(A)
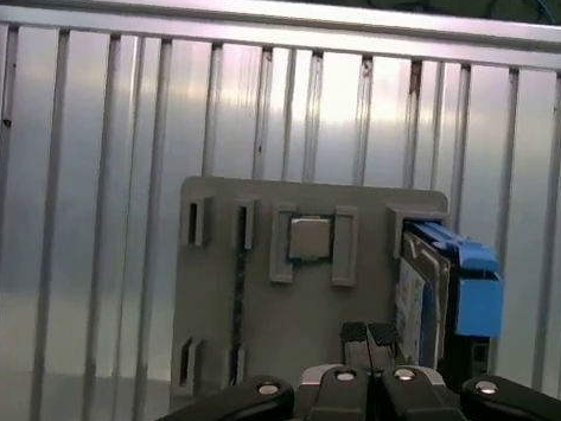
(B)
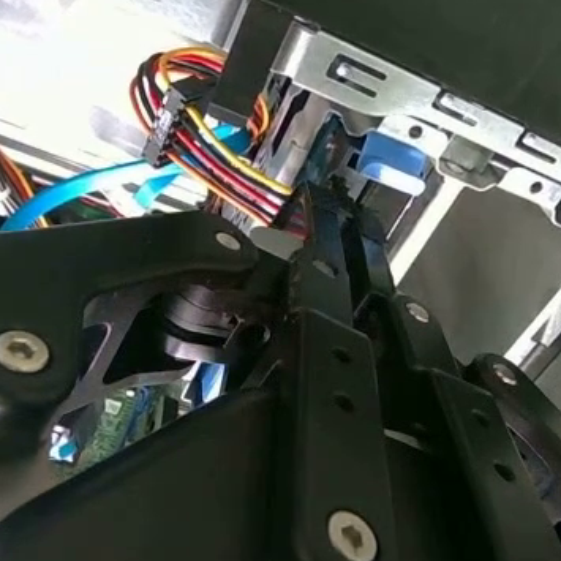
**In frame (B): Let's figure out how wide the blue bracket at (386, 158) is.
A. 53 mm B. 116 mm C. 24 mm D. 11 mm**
D

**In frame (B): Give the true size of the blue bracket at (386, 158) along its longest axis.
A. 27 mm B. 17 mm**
B

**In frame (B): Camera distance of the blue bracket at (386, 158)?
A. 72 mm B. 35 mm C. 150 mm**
C

